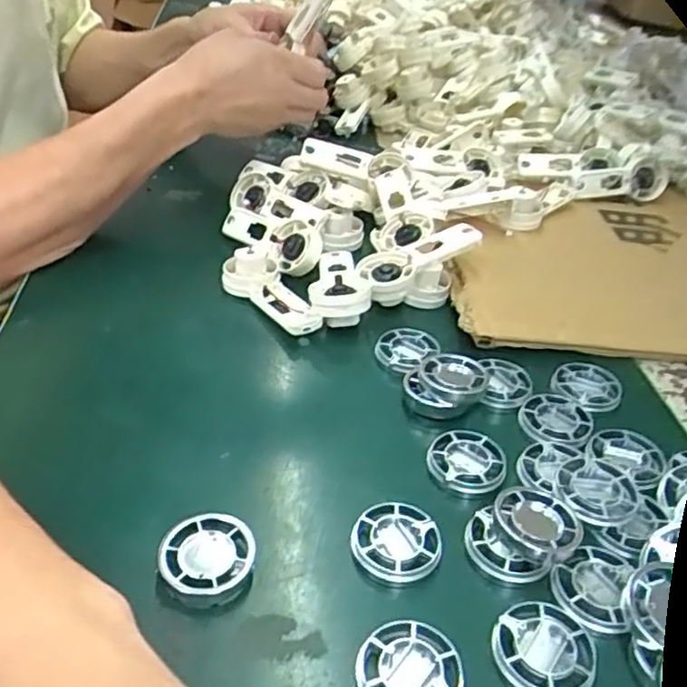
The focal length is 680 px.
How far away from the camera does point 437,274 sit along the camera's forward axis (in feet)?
1.58

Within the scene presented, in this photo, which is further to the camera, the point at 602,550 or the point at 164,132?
the point at 164,132

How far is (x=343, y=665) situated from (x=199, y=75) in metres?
0.44

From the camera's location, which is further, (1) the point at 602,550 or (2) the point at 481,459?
(2) the point at 481,459

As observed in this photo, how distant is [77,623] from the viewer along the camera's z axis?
0.20 metres

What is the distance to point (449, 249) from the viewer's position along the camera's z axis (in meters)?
0.48

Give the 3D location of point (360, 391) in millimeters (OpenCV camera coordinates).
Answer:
(10, 29, 409)

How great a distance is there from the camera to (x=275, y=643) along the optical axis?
0.887 feet

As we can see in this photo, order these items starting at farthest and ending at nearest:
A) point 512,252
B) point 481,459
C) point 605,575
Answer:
point 512,252
point 481,459
point 605,575

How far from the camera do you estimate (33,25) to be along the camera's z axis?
61.0 cm

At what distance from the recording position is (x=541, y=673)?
0.845 feet

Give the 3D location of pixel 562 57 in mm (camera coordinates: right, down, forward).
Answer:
(264, -345, 822)

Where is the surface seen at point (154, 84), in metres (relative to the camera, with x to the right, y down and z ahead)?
(-0.145, -0.199, 0.524)

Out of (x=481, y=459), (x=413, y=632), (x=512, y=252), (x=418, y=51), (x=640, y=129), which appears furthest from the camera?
(x=418, y=51)

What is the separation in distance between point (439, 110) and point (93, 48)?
0.38m

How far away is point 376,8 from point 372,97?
0.22 metres

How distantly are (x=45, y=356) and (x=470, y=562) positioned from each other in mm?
286

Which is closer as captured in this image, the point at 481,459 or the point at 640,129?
the point at 481,459

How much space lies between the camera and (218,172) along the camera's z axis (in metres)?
0.74

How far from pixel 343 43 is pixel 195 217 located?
0.37m

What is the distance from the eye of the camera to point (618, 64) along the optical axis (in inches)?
29.03

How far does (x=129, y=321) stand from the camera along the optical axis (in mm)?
455

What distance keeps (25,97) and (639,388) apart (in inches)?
22.36
